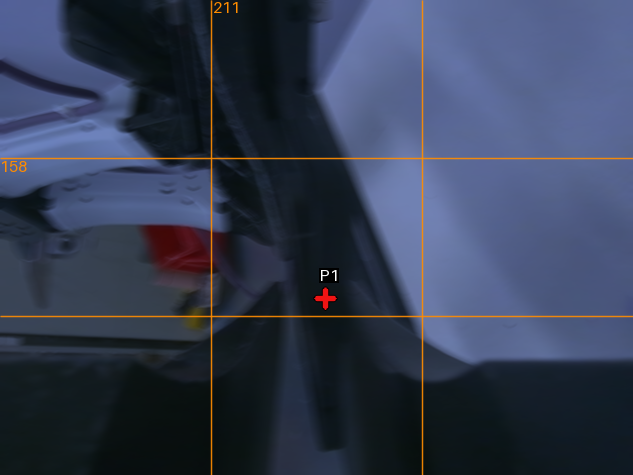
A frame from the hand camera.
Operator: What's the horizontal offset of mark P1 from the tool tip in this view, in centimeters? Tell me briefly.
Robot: About 0.4 cm right.
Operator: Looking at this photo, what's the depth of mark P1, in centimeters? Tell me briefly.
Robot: 12.5 cm or so.
